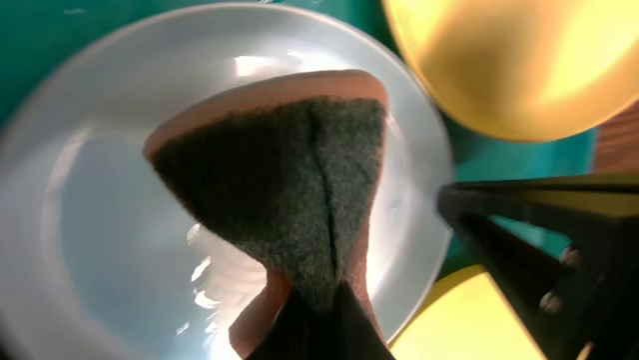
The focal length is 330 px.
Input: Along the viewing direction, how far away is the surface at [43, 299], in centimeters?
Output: 12.3 cm
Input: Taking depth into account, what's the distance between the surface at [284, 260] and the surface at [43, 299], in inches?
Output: 4.2 in
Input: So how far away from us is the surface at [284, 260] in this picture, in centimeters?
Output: 8.3 cm
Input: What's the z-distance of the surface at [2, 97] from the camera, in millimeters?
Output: 105 mm
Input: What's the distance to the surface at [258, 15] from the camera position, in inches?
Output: 4.8 in
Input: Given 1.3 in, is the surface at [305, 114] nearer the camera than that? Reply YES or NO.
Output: NO
